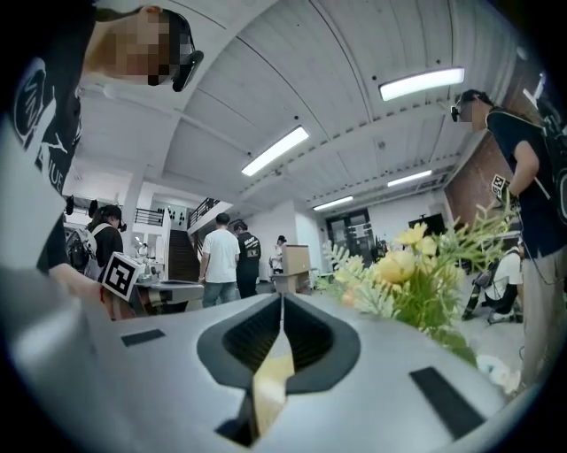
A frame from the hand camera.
Distance of the spot at pixel (368, 128) from the lens?
Answer: Maybe 1.69m.
Distance of the spot at pixel (265, 228) from the lens?
Answer: Maybe 4.78m.
Distance of the spot at pixel (314, 137) from the lens?
Answer: Maybe 2.04m.
Distance of the spot at pixel (273, 241) from the lens?
Answer: Maybe 4.46m.
